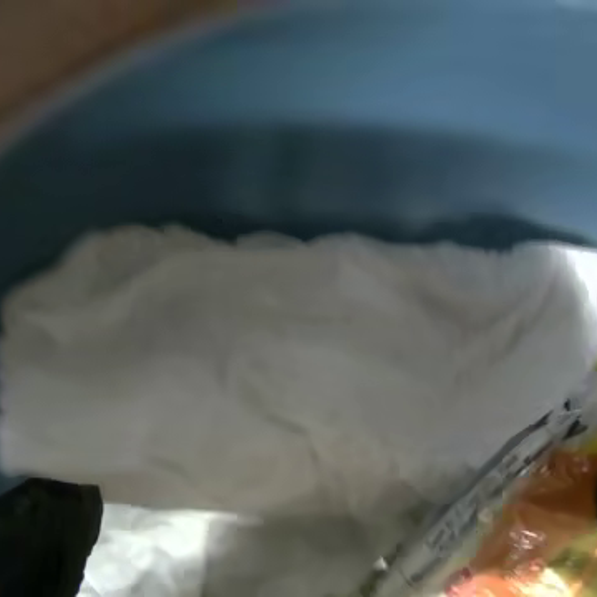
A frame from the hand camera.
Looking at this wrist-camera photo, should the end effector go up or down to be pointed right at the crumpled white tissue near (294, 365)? up
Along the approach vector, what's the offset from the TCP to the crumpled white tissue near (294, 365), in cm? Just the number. 1.6
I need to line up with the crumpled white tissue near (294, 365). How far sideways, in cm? left by 0.9
